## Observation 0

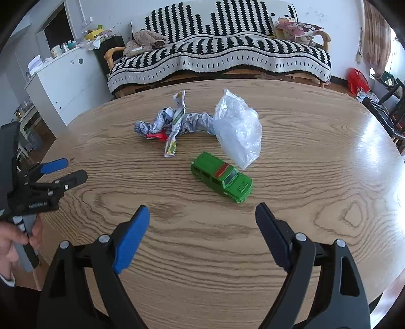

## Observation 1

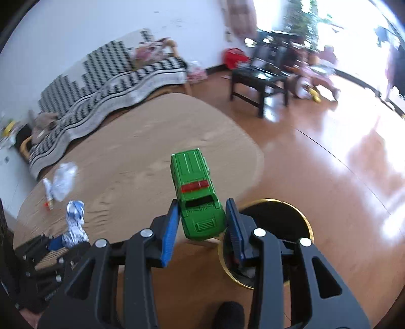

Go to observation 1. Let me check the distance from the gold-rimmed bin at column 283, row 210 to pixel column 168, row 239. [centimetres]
41.5
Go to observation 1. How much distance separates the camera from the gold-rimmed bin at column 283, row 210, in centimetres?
39.5
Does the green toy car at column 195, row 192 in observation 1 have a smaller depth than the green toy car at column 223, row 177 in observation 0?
Yep.
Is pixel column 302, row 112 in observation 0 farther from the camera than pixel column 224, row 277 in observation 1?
Nope.
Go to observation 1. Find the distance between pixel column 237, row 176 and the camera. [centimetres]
25.0
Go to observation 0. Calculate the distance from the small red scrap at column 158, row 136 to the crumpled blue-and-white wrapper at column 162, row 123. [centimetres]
2.4
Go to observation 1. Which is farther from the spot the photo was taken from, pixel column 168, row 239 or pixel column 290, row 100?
pixel column 290, row 100
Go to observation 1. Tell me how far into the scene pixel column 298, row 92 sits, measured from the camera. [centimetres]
110.8
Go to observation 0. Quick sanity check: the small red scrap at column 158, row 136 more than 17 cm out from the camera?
Yep.
